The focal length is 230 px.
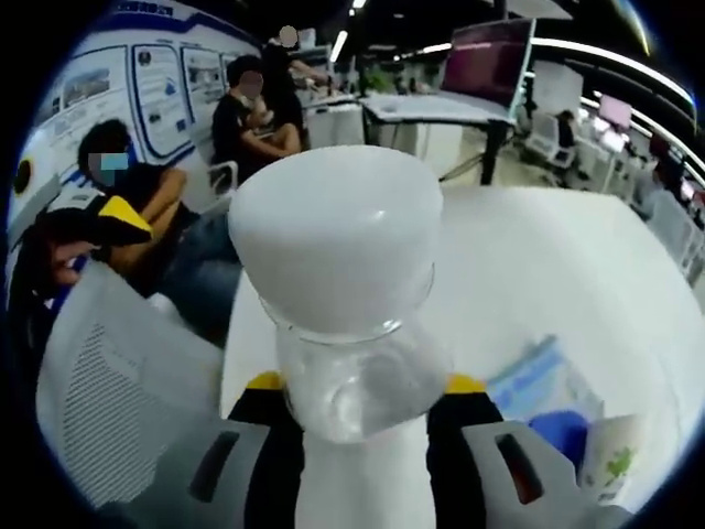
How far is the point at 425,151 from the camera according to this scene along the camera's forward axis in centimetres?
159.6

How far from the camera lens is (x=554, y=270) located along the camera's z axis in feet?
0.79

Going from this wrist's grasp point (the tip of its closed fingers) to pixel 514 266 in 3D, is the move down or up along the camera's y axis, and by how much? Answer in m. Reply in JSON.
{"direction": "up", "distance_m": 0.058}

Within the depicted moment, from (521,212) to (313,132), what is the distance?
1.45 metres

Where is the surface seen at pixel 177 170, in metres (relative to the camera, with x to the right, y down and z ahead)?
(-0.681, -0.359, 0.596)

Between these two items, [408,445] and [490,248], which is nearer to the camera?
[408,445]

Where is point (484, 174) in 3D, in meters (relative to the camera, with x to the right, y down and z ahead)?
(0.327, -0.255, 0.540)

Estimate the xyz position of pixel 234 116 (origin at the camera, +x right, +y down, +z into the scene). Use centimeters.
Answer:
(-74.6, -87.4, 97.8)

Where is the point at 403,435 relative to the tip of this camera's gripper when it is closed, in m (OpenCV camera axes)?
(0.018, 0.069, 0.012)

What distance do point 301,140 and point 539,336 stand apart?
1699 millimetres

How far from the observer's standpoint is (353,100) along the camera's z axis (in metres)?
1.02

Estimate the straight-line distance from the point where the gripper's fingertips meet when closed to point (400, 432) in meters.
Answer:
0.07

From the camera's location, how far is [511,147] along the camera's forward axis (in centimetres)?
263.8

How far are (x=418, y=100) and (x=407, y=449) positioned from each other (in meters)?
0.59

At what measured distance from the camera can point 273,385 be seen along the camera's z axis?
85mm

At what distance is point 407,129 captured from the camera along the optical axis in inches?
63.96

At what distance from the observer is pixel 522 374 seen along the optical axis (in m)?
0.15

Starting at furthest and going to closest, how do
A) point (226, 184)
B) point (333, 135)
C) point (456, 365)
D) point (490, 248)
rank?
point (333, 135), point (226, 184), point (490, 248), point (456, 365)

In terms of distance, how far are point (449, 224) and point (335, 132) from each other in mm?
1377

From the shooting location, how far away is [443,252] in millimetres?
275

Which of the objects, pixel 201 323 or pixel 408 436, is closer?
pixel 408 436

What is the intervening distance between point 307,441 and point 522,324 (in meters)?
0.23

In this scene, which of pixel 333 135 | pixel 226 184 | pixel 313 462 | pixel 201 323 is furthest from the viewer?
pixel 333 135

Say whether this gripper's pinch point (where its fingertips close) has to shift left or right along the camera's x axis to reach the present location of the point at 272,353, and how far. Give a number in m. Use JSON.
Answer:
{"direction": "left", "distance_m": 0.095}

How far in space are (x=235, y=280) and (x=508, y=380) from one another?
589mm

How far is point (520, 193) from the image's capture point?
39.2cm
